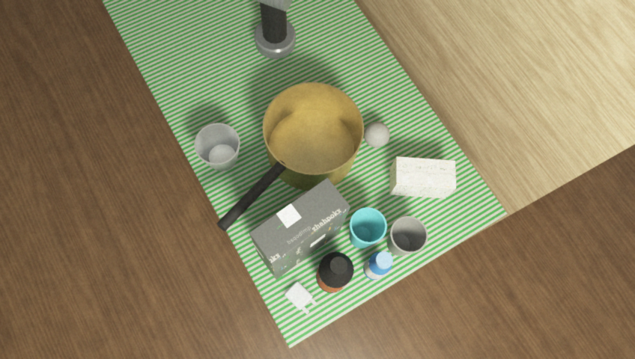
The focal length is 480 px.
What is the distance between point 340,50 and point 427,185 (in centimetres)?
39.9

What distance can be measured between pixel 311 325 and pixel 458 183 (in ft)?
1.429

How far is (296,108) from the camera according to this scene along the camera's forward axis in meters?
1.054

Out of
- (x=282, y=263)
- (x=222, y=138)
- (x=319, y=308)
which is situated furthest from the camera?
(x=222, y=138)

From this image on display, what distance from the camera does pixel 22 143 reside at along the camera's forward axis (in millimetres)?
1730

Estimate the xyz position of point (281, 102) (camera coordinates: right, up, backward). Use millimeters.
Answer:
(-75, 159, -989)

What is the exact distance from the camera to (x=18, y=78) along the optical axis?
5.940ft

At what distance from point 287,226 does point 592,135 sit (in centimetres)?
62.2

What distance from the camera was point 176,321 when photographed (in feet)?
5.120

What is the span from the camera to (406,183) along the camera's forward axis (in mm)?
953

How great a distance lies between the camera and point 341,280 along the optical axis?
0.833 metres

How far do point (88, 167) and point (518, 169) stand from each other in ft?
4.678

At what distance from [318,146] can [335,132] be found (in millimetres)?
52

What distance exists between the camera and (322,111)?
107.1 centimetres

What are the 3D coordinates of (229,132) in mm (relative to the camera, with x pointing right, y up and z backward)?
(-183, 97, -987)

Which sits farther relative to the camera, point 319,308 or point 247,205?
point 319,308

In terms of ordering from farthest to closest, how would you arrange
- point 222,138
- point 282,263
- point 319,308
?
point 222,138, point 319,308, point 282,263

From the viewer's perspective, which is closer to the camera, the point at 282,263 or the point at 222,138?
the point at 282,263

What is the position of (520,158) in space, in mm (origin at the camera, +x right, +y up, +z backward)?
(494, 52, -1161)

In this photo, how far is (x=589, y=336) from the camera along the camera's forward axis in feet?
5.278

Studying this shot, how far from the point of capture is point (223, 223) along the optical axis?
83.7 cm

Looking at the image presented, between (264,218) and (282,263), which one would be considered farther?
(264,218)

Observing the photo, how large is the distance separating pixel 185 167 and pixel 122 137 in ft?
0.863
